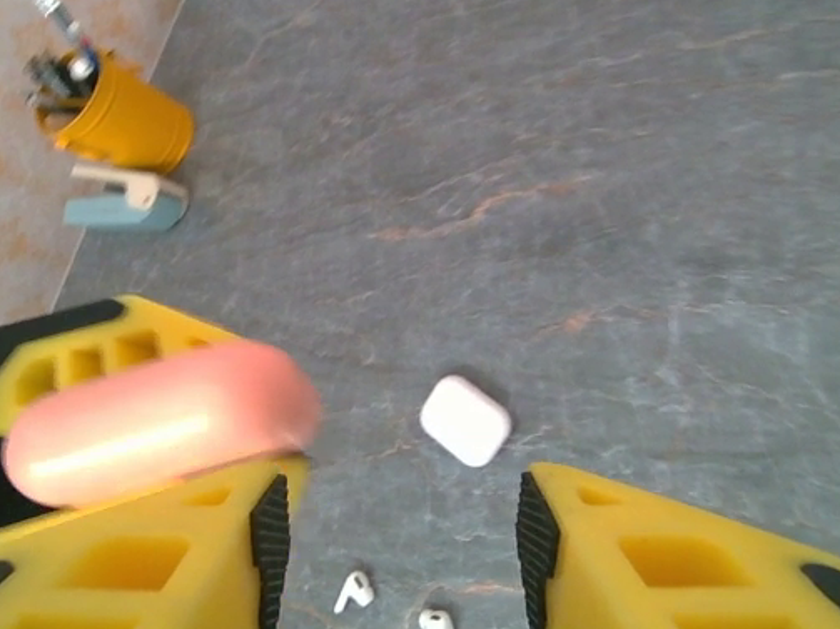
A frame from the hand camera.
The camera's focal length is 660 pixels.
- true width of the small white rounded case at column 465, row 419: 58 millimeters
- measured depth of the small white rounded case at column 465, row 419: 431 millimeters
